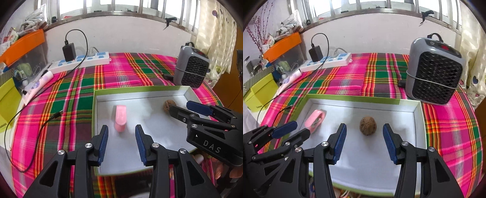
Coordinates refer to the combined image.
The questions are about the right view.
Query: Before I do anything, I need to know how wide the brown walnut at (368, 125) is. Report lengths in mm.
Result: Approx. 26 millimetres
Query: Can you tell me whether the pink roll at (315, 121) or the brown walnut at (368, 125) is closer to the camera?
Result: The brown walnut
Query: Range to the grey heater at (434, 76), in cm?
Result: Approx. 12.0 centimetres
